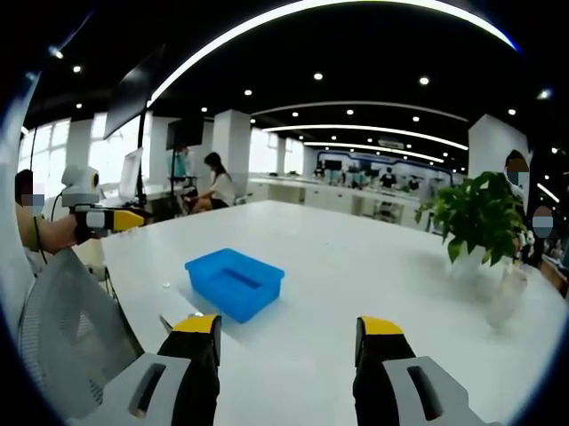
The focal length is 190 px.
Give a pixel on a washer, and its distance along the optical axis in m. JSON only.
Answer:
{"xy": [164, 286], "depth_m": 0.327}

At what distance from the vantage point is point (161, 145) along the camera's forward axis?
11.245ft

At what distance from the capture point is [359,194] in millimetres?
2735

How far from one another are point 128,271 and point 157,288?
0.136 m

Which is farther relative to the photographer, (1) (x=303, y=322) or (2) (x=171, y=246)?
(2) (x=171, y=246)

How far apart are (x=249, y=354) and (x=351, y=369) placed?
0.468ft

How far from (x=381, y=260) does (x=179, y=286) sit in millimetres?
559

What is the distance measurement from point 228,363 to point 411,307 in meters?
0.360

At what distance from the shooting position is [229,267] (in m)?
0.421

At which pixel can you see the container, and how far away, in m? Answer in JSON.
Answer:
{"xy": [234, 282], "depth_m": 0.375}

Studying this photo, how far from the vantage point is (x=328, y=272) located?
17.91 inches

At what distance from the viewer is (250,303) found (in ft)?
0.883

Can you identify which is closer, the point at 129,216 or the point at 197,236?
the point at 129,216

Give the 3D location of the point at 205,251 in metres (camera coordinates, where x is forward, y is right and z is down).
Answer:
(0.512, -0.239, 0.071)

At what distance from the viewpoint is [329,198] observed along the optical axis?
2822 millimetres

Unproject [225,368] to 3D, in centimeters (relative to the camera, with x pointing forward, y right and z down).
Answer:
(18.2, -8.0, 18.4)

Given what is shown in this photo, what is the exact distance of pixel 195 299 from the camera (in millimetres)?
310

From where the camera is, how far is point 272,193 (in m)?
3.465
